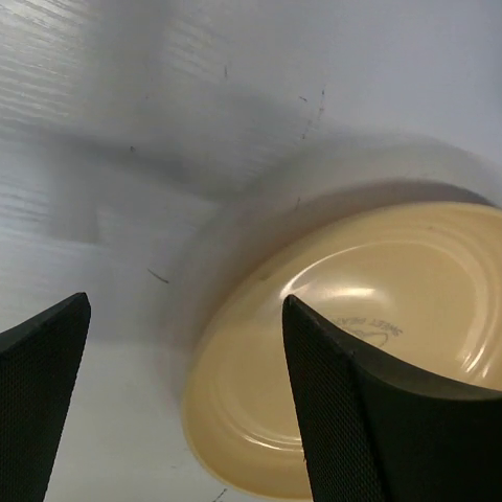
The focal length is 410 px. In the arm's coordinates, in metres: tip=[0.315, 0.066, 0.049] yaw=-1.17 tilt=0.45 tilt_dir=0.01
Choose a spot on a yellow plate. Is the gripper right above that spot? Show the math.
Yellow plate: pixel (428, 281)
Going straight down, the gripper lands at: (171, 256)
Offset right in the image ≈ 0.129 m
Offset up in the image ≈ -0.023 m
Image right, in the arm's axes = (cos(yaw), sin(yaw)) = (cos(-1.17), sin(-1.17)) = (0.390, -0.921)
Image up, in the arm's axes = (-sin(yaw), cos(yaw)) = (0.921, 0.390)
Move = offset right · image right + offset up · image up = 0.129 · (0.390, -0.921) + (-0.023) · (0.921, 0.390) = (0.029, -0.128) m
Goal = tip + move = (0.315, 0.066) + (0.029, -0.128) = (0.344, -0.062) m
Distance to move = √(0.029² + (-0.128)²) = 0.131 m
Lined up (within 0.02 m)? 0.131 ≥ 0.02, so no
